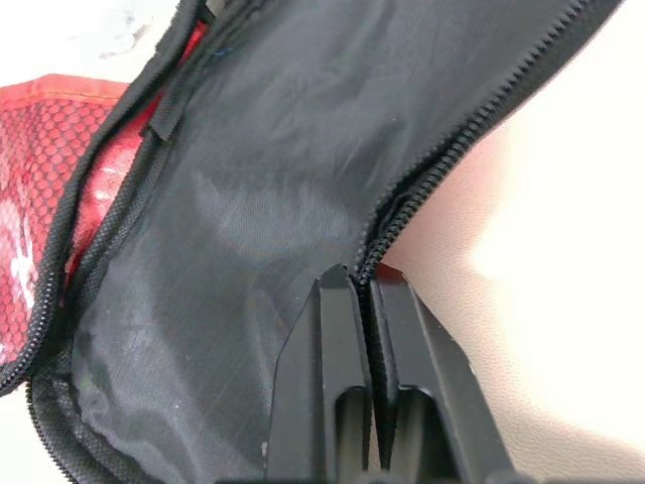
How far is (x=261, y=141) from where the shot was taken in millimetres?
135

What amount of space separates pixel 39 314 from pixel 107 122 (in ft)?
0.257

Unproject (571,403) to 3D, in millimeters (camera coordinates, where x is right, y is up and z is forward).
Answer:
(59, -38, 91)

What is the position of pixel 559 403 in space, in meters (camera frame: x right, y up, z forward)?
(0.057, -0.038, 0.092)

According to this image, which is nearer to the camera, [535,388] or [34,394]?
[535,388]

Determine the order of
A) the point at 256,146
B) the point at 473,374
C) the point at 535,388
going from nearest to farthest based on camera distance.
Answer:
the point at 473,374 < the point at 535,388 < the point at 256,146

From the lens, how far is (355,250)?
0.084 m

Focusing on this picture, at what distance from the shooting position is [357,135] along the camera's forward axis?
0.119 m

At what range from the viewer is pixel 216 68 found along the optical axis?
0.156m

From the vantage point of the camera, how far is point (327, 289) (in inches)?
2.96

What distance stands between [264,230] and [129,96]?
0.297 ft

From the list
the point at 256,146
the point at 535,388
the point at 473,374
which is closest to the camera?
the point at 473,374

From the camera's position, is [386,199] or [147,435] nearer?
[386,199]

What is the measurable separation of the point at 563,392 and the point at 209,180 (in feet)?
0.398

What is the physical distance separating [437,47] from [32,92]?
180 millimetres

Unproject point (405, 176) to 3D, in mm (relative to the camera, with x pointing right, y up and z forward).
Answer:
(18, 13, 80)

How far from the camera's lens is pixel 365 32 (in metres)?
0.130

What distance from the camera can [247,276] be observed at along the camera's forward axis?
0.122 meters

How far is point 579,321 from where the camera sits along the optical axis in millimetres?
96

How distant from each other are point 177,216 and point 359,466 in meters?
0.108

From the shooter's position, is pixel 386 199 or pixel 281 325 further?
pixel 281 325

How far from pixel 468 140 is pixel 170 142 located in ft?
0.393

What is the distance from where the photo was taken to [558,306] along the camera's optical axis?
0.099 meters
